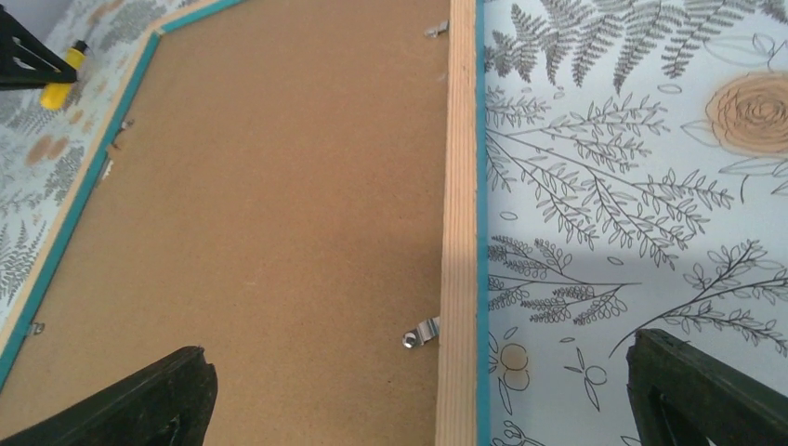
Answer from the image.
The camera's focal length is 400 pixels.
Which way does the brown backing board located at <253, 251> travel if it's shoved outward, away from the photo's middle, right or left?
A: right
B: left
B: left
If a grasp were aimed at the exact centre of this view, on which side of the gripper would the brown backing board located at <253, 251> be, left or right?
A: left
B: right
A: left
